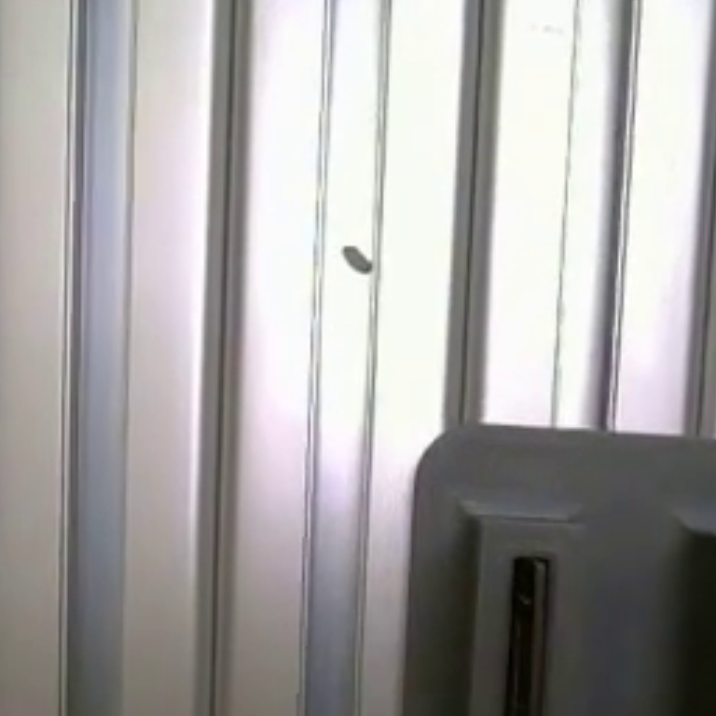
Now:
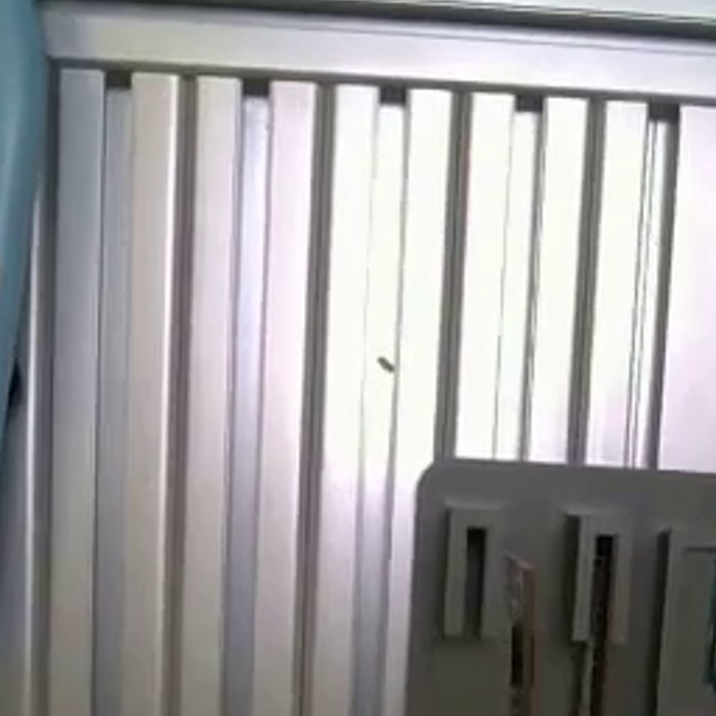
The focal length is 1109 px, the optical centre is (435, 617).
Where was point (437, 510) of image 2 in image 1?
[454, 519]
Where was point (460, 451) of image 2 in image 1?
[492, 410]
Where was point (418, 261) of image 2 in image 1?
[415, 61]
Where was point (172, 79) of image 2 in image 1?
out of view
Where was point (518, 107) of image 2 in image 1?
out of view
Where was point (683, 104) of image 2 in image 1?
out of view
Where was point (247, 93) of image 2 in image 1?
out of view
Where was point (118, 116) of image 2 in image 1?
out of view
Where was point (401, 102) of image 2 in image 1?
out of view
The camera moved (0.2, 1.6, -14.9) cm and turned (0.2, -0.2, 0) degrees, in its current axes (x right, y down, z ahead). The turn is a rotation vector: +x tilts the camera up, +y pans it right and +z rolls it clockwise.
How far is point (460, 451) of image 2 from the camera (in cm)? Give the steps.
In image 1: (492, 410)
Lens distortion: small
With the camera's turn undone = (492, 410) rotated by (-0.2, 0.2, 0) degrees = (496, 414)
Parallax in y = 414 - 451 = -37 px
Pixels from centre = 414 - 617 = -203 px
Depth = (focal length * move down - pixels from centre * move ahead) / parallax = (1109 * 1.6 - (-203) * (-14.9)) / (-37) = (1774.4 - 3024.7) / (-37) = -1250.3 / (-37) = 33.8 cm
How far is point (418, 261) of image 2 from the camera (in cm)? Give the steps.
In image 1: (415, 61)
Lens distortion: small
With the camera's turn undone = (415, 61) rotated by (-0.2, 0.2, 0) degrees = (419, 66)
Parallax in y = 66 - 261 = -195 px
Pixels from centre = 66 - 617 = -551 px
Depth = (focal length * move down - pixels from centre * move ahead) / parallax = (1109 * 1.6 - (-551) * (-14.9)) / (-195) = (1774.4 - 8209.9) / (-195) = -6435.5 / (-195) = 33.0 cm
